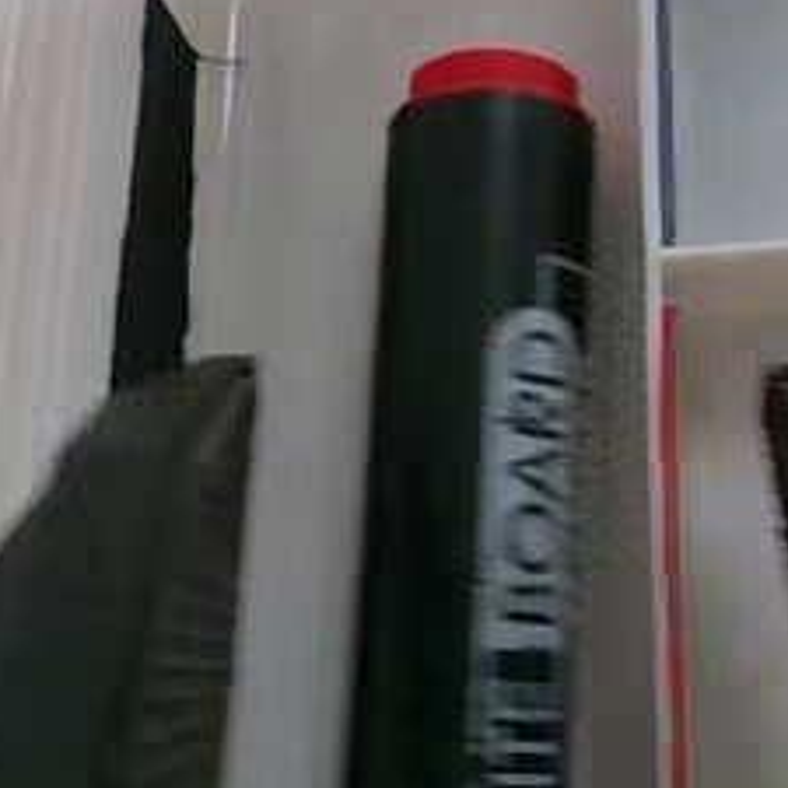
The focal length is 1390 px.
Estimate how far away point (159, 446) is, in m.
0.088
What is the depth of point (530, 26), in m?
0.135
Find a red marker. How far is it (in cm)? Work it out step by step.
Pixel: (481, 509)
Opposite edges: (360, 590), (573, 600)
Apparent size = sqrt((573 - 360)^2 + (600 - 590)^2) = 213 px
Physical size ≈ 1.7 cm
Depth = focal length * physical size / apparent size = 1390 * 1.7 / 213 = 11.1 cm
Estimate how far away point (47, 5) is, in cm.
14.0
